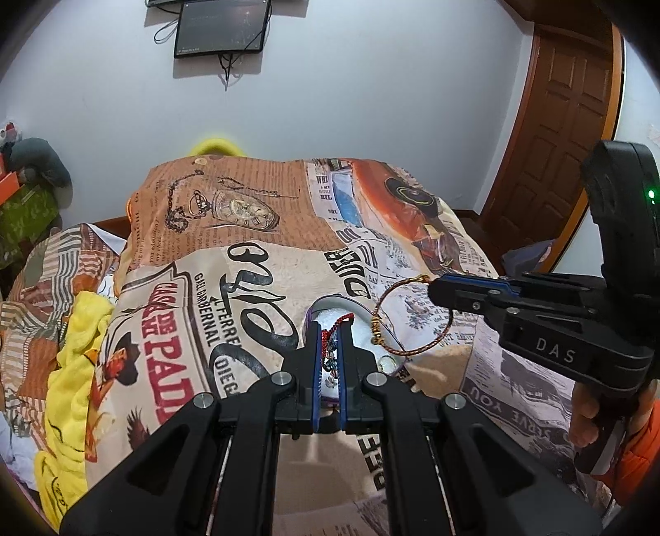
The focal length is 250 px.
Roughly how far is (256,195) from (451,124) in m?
1.535

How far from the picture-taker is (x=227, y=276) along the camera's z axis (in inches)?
11.52

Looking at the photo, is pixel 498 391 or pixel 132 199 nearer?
pixel 498 391

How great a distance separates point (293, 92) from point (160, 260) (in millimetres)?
1069

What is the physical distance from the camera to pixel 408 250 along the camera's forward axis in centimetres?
46.7

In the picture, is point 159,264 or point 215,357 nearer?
point 215,357

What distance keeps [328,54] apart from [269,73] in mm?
307

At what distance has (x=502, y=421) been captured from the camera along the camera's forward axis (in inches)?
6.48

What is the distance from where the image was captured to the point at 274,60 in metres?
0.860

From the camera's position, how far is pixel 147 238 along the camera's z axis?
1.089ft

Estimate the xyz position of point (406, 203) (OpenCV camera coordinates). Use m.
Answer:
(0.188, -0.155, 0.602)

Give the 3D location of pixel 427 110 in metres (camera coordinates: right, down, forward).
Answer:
(0.597, -0.958, 1.270)

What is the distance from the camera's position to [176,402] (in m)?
0.152

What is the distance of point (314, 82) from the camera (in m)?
1.000

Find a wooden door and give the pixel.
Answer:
(561, 136)

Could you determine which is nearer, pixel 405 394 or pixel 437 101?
pixel 405 394

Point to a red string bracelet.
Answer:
[325, 337]

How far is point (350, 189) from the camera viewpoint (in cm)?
62.7

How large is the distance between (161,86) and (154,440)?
1317 mm
